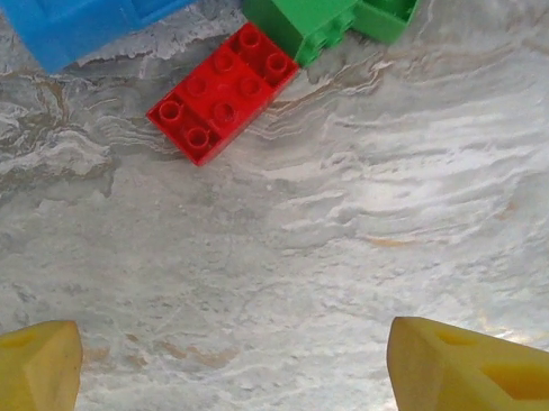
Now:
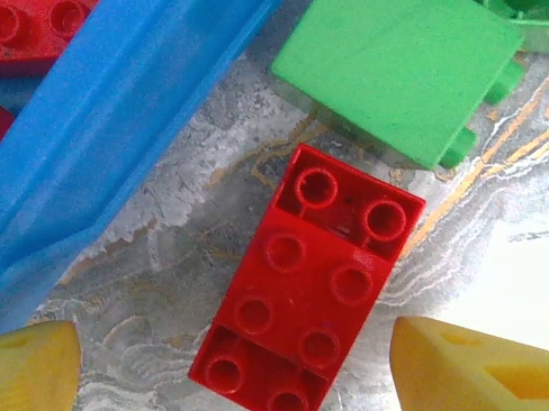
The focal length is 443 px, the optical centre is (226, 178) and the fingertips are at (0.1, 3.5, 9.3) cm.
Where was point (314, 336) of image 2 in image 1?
[225, 106]
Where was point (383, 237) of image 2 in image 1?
[273, 70]
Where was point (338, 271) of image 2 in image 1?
[246, 79]
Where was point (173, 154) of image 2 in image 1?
[176, 22]
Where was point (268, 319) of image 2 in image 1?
[204, 90]
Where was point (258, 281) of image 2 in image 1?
[205, 74]
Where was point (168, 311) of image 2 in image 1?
[137, 102]
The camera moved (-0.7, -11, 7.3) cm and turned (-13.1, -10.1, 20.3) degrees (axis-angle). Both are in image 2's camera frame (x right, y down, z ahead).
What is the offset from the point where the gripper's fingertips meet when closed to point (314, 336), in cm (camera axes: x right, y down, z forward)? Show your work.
In image 1: (225, 106)
Lens distortion: small
Without the rotation = (225, 106) rotated by (13.1, 10.1, -20.3) degrees = (259, -12)
Disparity in y = -12 - 336 = -348 px
Pixels from centre = -12 - 178 = -190 px
Depth = (focal length * move down - pixels from centre * move ahead) / disparity = (443 * (-11) - (-190) * 7.3) / (-348) = (-4873 - (-1387)) / (-348) = -3486 / (-348) = 10.0 cm
Right of the camera = (x - centre x) * depth / focal length = (314 - 226) * 10.0 / 443 = 2.0 cm
Down from the camera = (y - centre y) * depth / focal length = (336 - 178) * 10.0 / 443 = 3.6 cm
Offset = (right, down, depth) - fingertips = (2.0, 3.6, 10.0) - (0.1, 3.5, 9.3) = (1.9, 0.1, 0.7) cm
Between the fingers? maybe
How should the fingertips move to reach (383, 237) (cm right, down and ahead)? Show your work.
In image 1: (273, 70)
Lens distortion: small
Without the rotation = (273, 70) rotated by (13.1, 10.1, -20.3) degrees = (296, -75)
Disparity in y = -75 - 237 = -312 px
Pixels from centre = -75 - 178 = -253 px
Depth = (focal length * move down - pixels from centre * move ahead) / disparity = (443 * (-11) - (-253) * 7.3) / (-312) = (-4873 - (-1846.9)) / (-312) = -3026.1 / (-312) = 9.7 cm
Right of the camera = (x - centre x) * depth / focal length = (383 - 226) * 9.7 / 443 = 3.4 cm
Down from the camera = (y - centre y) * depth / focal length = (237 - 178) * 9.7 / 443 = 1.3 cm
Offset = (right, down, depth) - fingertips = (3.4, 1.3, 9.7) - (0.1, 3.5, 9.3) = (3.3, -2.2, 0.4) cm
Between the fingers? maybe
